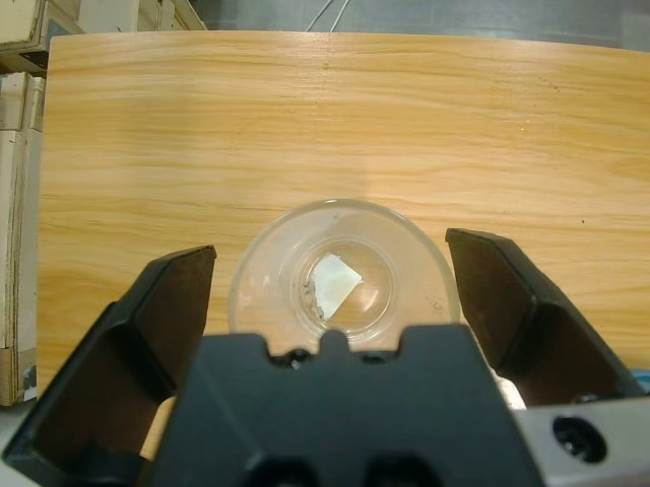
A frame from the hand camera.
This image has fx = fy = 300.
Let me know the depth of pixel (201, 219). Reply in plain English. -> In camera coordinates, pixel (201, 219) has a depth of 7.1 in.
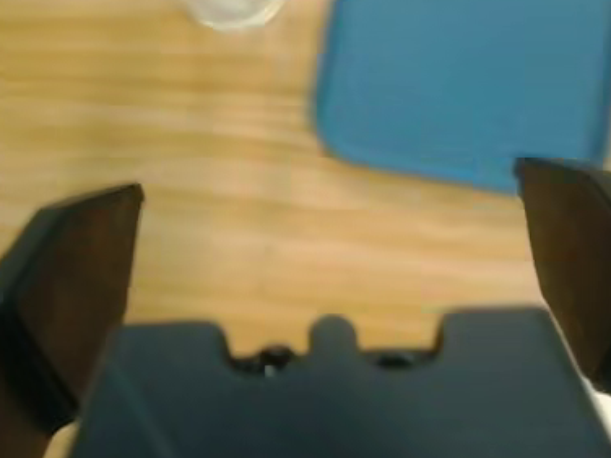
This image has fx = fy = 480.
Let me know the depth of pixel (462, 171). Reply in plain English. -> In camera coordinates, pixel (462, 171) has a depth of 11.0 in.
